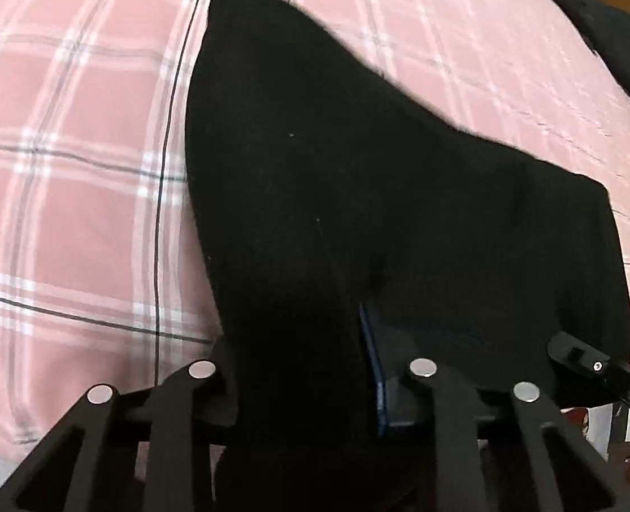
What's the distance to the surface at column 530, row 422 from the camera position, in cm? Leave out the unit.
5.9

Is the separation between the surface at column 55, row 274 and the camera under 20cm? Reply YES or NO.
YES

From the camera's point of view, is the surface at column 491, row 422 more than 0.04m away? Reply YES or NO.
YES

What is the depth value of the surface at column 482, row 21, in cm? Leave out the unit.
38.2

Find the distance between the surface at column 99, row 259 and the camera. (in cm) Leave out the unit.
15.1

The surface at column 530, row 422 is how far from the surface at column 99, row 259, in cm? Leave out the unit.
18.3

